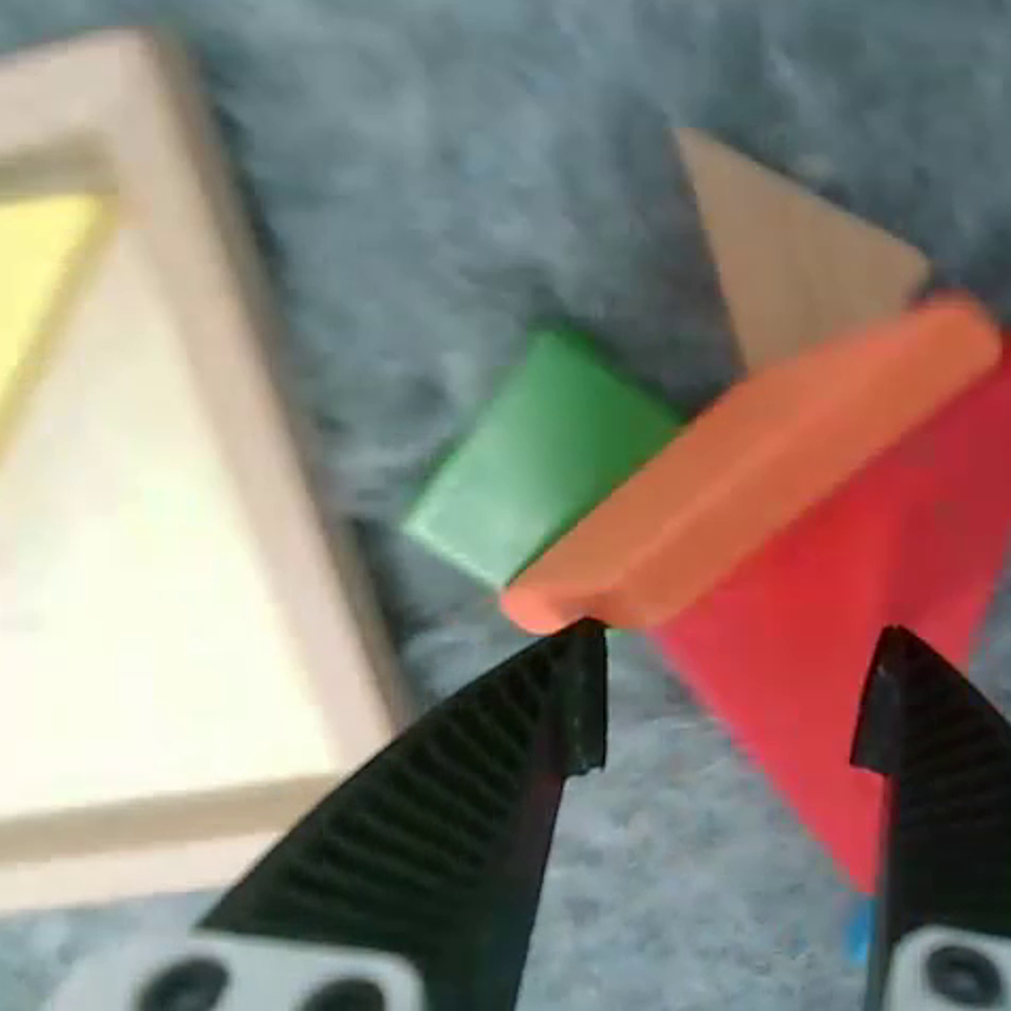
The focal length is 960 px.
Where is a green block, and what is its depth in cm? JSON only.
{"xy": [525, 461], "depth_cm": 13.0}
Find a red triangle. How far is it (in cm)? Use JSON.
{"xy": [876, 568], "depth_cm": 13.3}
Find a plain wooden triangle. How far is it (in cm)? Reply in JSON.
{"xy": [801, 255], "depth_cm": 12.0}
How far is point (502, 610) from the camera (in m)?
0.148
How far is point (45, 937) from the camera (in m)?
0.187
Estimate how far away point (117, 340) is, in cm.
13.1
